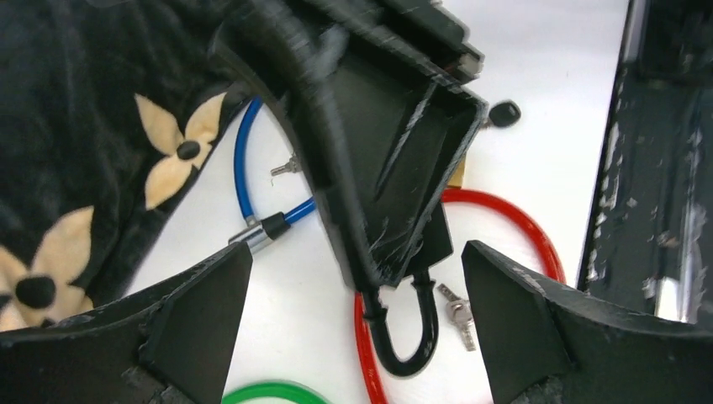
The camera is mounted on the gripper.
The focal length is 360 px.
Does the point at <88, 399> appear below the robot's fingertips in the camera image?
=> Yes.
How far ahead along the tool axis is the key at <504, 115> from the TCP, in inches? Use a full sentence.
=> Depth-wise, along the approach, the key at <504, 115> lies in front of the fingers by 8.3 in.
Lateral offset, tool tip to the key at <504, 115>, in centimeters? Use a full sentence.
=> To line the gripper up with the key at <504, 115>, it needs to move 14.3 cm right.
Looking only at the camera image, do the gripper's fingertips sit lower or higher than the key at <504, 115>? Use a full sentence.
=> In the camera image, the gripper's fingertips appear lower than the key at <504, 115>.
